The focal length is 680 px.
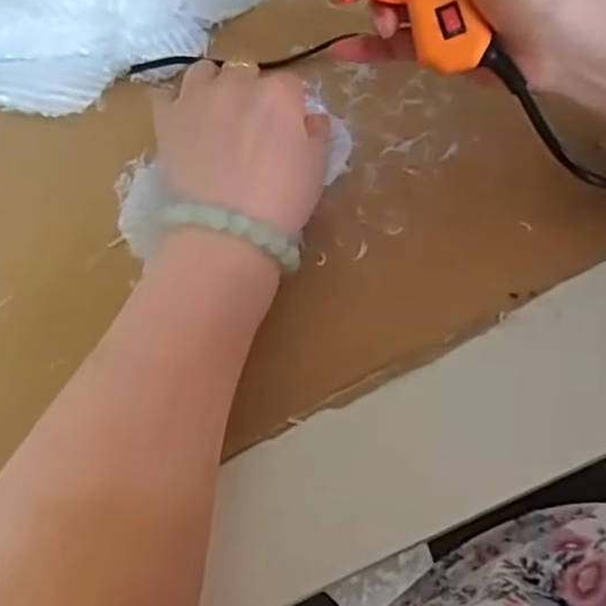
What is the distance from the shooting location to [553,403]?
1.123ft

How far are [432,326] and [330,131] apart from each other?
128 mm

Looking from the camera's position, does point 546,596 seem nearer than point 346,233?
Yes

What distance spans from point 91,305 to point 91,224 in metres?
0.048

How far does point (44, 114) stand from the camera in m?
0.400

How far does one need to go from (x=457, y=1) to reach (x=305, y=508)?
256 millimetres

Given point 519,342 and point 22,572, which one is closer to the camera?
point 22,572

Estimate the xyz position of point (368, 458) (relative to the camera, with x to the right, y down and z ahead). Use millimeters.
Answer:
(34, 77, 357)

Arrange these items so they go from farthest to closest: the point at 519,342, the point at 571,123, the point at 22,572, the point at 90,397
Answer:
the point at 571,123 → the point at 519,342 → the point at 90,397 → the point at 22,572

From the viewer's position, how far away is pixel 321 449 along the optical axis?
357mm

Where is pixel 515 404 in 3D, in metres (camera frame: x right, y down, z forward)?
(0.106, 0.048, 0.346)

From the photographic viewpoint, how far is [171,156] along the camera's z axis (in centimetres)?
32.0

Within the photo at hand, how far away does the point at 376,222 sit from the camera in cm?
36.2

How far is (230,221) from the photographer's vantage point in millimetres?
292

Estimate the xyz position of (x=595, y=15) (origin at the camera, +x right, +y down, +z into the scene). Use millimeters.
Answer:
(133, -131, 294)

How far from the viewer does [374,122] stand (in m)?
0.394

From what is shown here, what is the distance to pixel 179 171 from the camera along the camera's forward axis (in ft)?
1.013

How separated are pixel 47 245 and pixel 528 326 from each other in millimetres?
256

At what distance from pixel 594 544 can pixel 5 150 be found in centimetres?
36.4

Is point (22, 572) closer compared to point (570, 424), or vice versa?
point (22, 572)

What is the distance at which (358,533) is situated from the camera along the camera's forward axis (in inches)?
13.88

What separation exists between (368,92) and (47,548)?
306mm

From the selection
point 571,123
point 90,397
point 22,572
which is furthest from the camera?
point 571,123
